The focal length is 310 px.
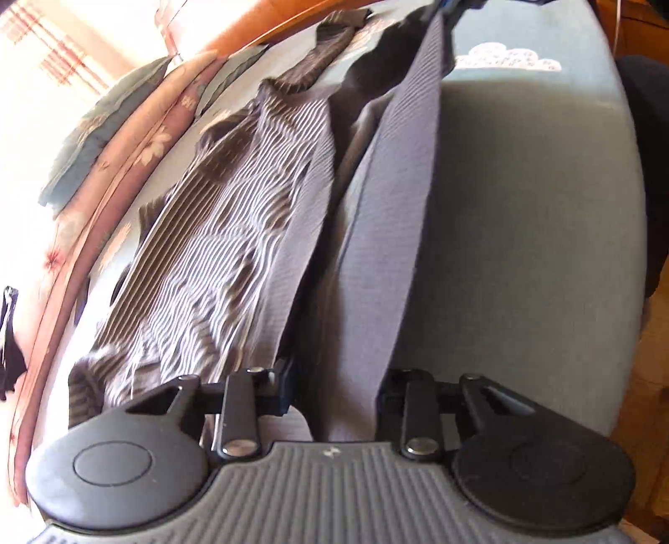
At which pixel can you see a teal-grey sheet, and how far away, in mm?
(522, 210), 149 mm

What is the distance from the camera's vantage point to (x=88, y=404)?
0.285 metres

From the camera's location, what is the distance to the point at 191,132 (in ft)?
2.560

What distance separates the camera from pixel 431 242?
0.568ft

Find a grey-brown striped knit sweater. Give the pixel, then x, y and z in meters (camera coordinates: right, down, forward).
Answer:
[233,218], at (-0.106, -0.070, 0.323)

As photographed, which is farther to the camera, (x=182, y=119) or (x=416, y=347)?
(x=182, y=119)

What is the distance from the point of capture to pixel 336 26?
0.492 m

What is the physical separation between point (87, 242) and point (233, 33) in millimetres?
988

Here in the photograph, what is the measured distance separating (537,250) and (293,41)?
99.3cm

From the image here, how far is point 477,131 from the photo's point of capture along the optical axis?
0.631 feet

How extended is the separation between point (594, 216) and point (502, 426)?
0.463 ft

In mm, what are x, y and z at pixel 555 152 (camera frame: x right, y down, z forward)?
(145, -85, 150)

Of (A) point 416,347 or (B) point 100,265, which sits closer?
(A) point 416,347

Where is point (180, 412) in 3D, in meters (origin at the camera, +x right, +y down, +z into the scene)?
(-0.040, 0.034, 0.071)

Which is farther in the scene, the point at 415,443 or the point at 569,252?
the point at 569,252

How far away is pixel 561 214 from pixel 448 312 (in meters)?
0.088

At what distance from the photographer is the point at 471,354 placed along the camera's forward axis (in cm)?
13.3

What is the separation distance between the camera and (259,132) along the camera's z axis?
1.239ft

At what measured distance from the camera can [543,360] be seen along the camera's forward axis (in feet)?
0.371
